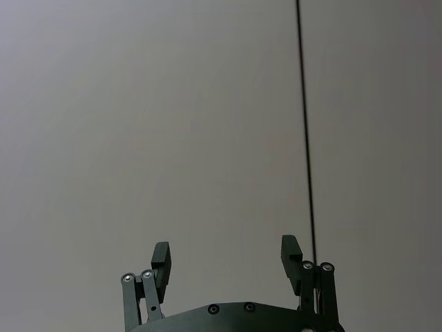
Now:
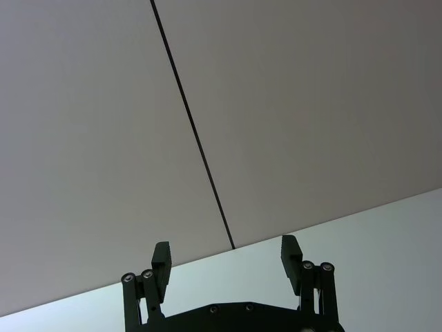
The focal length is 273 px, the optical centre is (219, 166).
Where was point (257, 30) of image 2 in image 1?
[408, 168]
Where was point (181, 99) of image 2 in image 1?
[306, 215]
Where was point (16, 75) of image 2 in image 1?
[160, 162]
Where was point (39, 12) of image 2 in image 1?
[199, 116]
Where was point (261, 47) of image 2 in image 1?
[408, 184]
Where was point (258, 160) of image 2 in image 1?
[376, 299]
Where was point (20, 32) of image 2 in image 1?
[177, 129]
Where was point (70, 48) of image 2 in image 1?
[214, 149]
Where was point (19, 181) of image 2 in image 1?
[126, 251]
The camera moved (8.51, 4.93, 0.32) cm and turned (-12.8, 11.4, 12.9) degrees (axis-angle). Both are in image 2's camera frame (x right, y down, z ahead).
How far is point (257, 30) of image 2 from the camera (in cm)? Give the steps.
In image 1: (408, 168)
Lens distortion: small
With the camera's turn undone = (408, 168) rotated by (12.8, -11.4, -12.9) degrees = (332, 75)
Disparity in x = 332 - 257 = 75 px
Pixels from centre = 332 - 219 = 113 px
Depth = (focal length · move right - pixels from centre · move ahead) / disparity = (273 · 8.51 - 113 · 0.32) / 75 = (2323.23 - 36.16) / 75 = 2287.07 / 75 = 30.5 cm
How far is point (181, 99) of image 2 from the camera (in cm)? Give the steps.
In image 1: (306, 215)
Lens distortion: small
With the camera's turn undone = (306, 215) rotated by (12.8, -11.4, -12.9) degrees = (250, 139)
Disparity in x = 250 - 181 = 69 px
Pixels from centre = 250 - 219 = 31 px
Depth = (focal length · move right - pixels from centre · move ahead) / disparity = (273 · 8.51 - 31 · 0.32) / 69 = (2323.23 - 9.92) / 69 = 2313.31 / 69 = 33.5 cm
